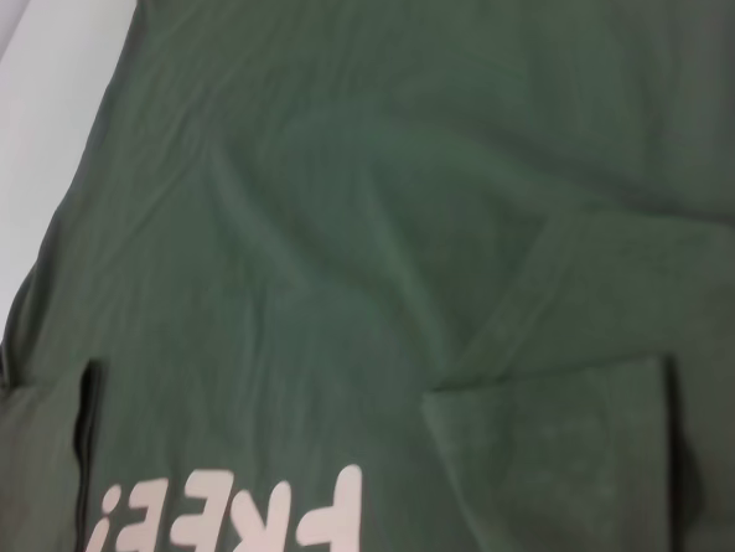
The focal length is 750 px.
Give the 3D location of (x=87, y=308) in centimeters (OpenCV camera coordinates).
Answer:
(-18.2, 2.1, 49.3)

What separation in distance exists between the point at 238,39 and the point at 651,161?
36.7cm

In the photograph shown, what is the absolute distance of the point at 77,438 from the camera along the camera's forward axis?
422 mm

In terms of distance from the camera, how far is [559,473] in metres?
0.234

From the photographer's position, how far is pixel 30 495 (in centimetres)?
42.3

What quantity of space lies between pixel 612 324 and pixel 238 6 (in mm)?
433

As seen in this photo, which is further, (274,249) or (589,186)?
(274,249)

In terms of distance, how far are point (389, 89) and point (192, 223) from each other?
0.493 feet

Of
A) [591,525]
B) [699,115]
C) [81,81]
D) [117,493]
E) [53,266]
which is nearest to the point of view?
[591,525]

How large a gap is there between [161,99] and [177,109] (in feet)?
0.114

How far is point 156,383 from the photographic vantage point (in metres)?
0.404

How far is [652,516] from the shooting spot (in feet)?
0.687

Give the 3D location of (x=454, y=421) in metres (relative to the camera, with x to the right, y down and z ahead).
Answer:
(0.031, 0.052, 0.269)

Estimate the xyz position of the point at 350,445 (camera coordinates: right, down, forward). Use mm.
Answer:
(-7, 67, 298)

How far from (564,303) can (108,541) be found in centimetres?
25.3

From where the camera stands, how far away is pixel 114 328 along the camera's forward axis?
46.0cm

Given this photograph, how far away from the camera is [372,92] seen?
40.6cm

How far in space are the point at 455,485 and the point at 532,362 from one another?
0.162 feet

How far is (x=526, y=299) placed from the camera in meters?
0.272

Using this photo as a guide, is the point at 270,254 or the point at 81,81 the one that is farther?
the point at 81,81

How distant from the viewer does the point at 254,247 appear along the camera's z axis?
0.406m

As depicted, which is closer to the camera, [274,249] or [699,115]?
[699,115]

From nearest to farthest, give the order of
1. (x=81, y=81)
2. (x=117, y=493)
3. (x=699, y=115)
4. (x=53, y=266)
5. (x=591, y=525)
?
(x=591, y=525), (x=699, y=115), (x=117, y=493), (x=53, y=266), (x=81, y=81)
